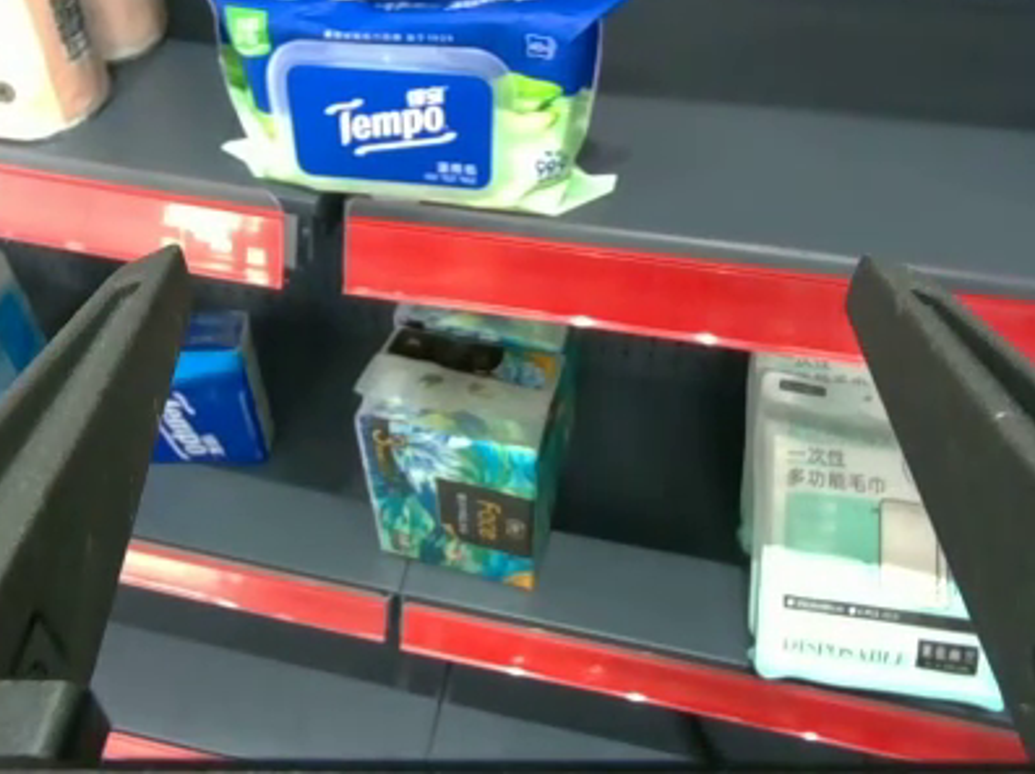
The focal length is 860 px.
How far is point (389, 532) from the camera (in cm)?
70.3
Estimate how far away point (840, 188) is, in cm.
42.8
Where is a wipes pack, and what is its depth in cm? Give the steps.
Position in the image: (413, 97)
Edges: (225, 73), (592, 98)
Size in pixels = sqrt((592 - 225)**2 + (98 - 73)**2) = 368 px
True size ~ 17.1 cm
Distance from the camera = focal length * true size / size in pixels = 860 * 17.1 / 368 = 40.0 cm
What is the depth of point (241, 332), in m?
0.762
